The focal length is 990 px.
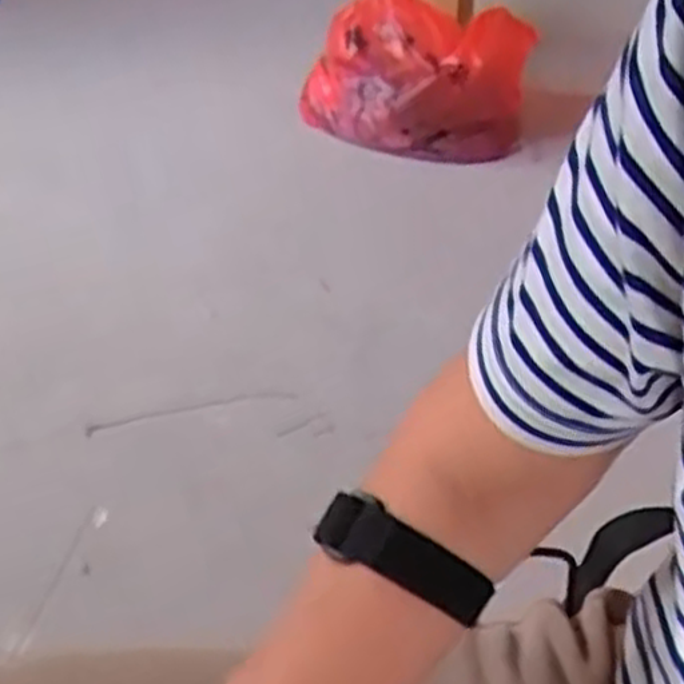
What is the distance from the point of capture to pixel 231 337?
1.41 metres

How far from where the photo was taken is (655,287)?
0.917 feet

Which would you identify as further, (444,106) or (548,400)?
(444,106)

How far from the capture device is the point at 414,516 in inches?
14.37

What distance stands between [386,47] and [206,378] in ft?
2.28

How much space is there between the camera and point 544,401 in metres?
0.33

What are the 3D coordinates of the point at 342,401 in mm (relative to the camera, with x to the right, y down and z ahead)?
(1, 82, 1353)

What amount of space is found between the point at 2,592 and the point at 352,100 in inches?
39.88

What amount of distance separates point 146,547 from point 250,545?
12.3 centimetres

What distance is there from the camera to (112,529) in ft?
3.85

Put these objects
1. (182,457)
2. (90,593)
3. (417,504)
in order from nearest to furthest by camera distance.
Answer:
(417,504) < (90,593) < (182,457)

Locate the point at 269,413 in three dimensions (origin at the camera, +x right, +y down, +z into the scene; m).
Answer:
(-0.097, 0.096, 1.326)

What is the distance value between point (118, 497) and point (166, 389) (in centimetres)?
17.6

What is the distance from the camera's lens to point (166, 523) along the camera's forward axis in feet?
3.94

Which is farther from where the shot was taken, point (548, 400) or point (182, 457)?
point (182, 457)

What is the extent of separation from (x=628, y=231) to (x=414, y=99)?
145.6 centimetres

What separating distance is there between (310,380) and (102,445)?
0.954ft

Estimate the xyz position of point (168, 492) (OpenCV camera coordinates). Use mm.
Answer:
(-214, 187, 1236)

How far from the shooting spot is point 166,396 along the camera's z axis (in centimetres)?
132.0

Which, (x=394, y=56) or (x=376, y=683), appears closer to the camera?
(x=376, y=683)

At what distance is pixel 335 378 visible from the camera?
1377 mm

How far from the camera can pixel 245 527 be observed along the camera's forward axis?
4.002 ft

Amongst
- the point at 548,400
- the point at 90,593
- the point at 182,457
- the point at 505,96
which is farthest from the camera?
the point at 505,96
